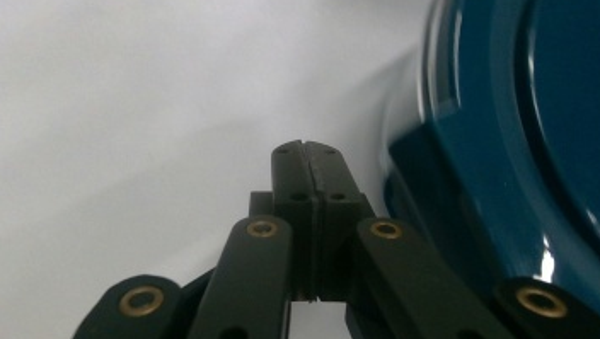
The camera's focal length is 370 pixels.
the spot at pixel (113, 205) depth value (millimeters): 123
the spot at pixel (157, 7) ↔ the spot at pixel (77, 183) distance (millimeters): 76
Distance (the spot at pixel (164, 65), the spot at pixel (113, 205)) (millimeters): 56
depth of the spot at pixel (239, 281) (millimeters): 61
straight-line distance the spot at pixel (239, 281) to the spot at pixel (278, 162) (millimeters): 46
